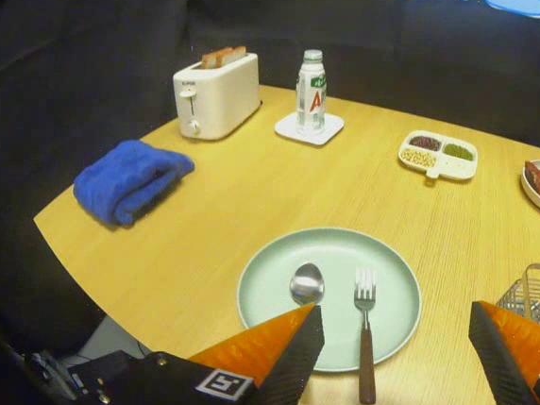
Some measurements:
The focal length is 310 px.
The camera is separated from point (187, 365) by 8.9 centimeters.
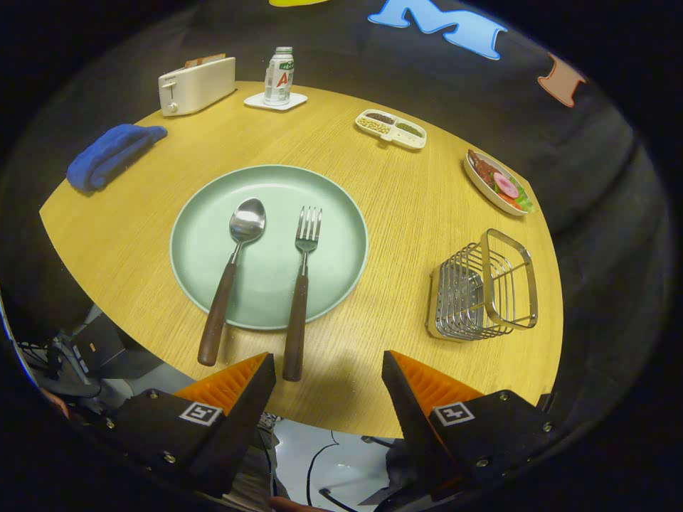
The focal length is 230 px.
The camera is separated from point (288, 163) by 32.4 centimeters.
